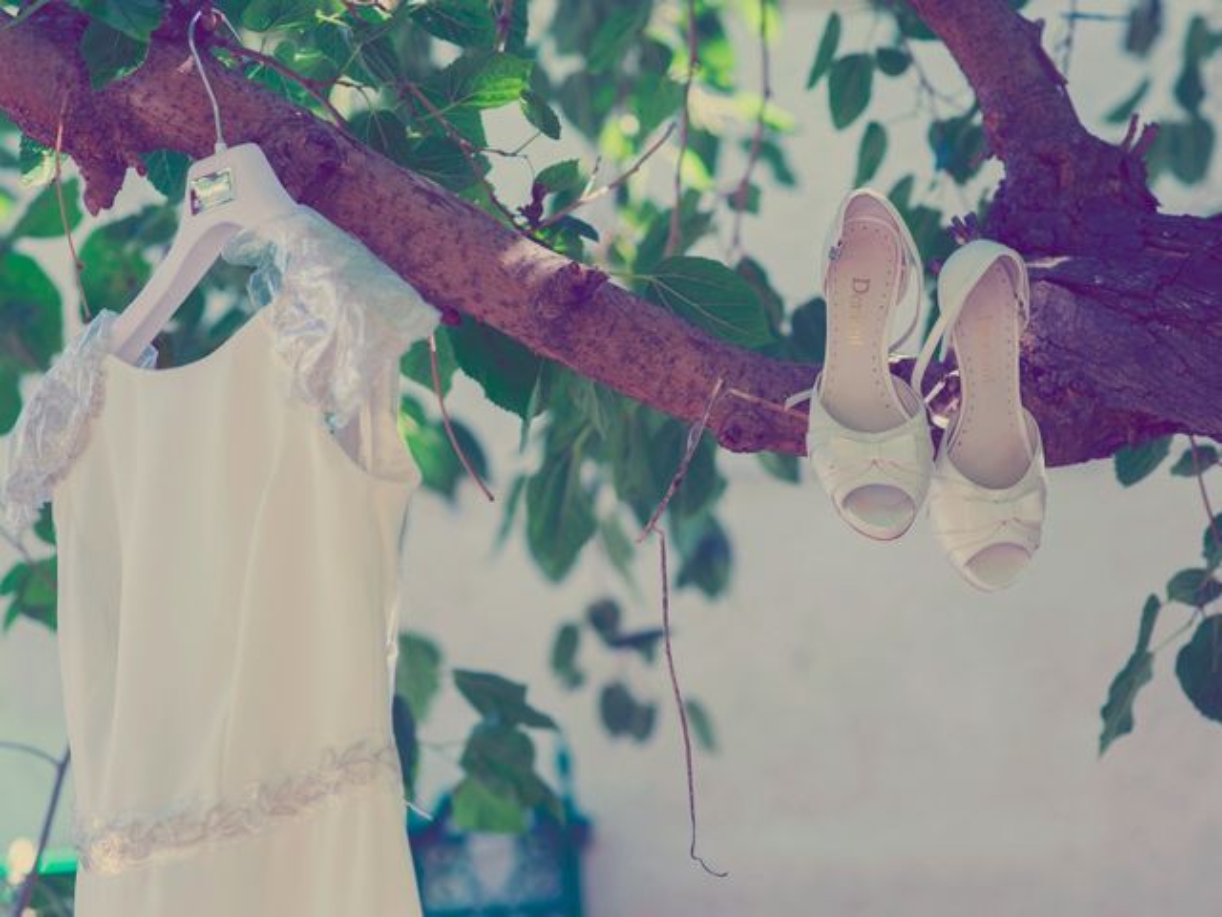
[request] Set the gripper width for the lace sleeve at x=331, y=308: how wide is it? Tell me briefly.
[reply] Just about 0.4 feet.
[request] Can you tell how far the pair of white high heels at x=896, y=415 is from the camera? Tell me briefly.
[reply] Somewhere near 5.1 feet.
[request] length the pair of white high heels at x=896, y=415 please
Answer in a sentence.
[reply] I'd put the pair of white high heels at x=896, y=415 at 0.8 feet.
